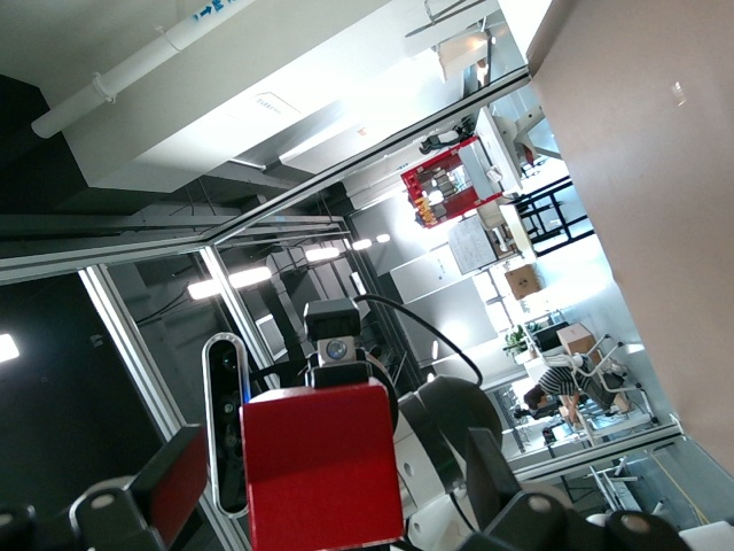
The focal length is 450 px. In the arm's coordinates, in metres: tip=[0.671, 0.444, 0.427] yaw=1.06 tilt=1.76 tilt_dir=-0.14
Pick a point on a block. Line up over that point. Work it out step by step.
Block: pixel (321, 471)
Where the gripper would land: (340, 439)
Error right in the picture ≈ 0.016 m (measured in the arm's xy plane; from this camera angle, the point appears left of the landing spot)
Error up in the picture ≈ -0.002 m
Picture right, in the arm's axes = (cos(yaw), sin(yaw)) = (cos(1.06), sin(1.06)) = (0.489, 0.872)
Picture up, in the arm's axes = (-sin(yaw), cos(yaw)) = (-0.872, 0.489)
Move = error right × picture right + error up × picture up = 0.016 × (0.489, 0.872) + (-0.002) × (-0.872, 0.489) = (0.010, 0.013) m
Target = tip + move = (0.671, 0.444) + (0.010, 0.013) = (0.681, 0.457) m
Distance to move = √(0.010² + 0.013²) = 0.016 m
Lined up already (within 0.02 m)? 0.016 < 0.02, so yes
